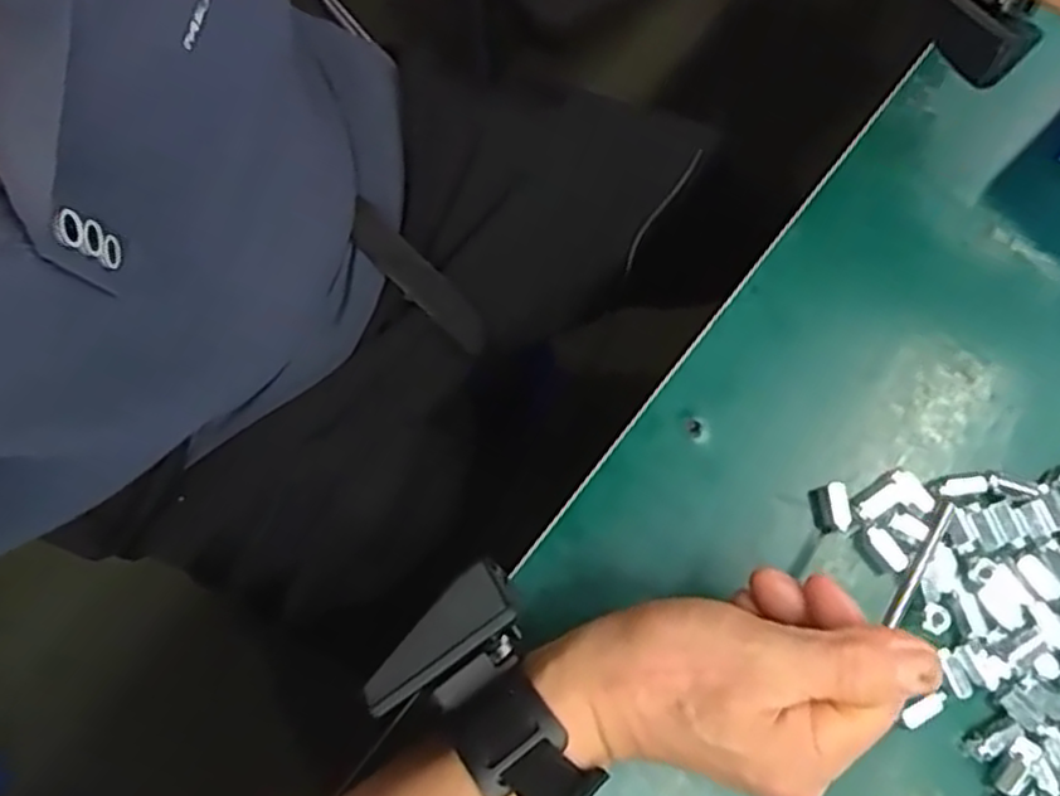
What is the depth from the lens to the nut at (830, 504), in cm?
38.3
